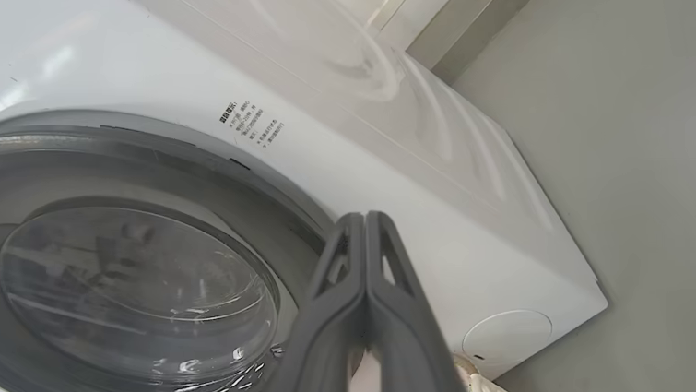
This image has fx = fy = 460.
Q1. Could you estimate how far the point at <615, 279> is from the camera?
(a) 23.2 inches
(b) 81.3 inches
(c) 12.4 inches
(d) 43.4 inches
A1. a

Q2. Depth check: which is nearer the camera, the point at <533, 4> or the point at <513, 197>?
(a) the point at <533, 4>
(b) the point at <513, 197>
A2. b

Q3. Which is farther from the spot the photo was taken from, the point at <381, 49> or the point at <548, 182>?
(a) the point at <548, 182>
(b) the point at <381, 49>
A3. a

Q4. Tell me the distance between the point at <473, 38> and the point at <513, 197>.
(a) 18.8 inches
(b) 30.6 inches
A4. b

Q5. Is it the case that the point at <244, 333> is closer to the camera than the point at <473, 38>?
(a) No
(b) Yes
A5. b

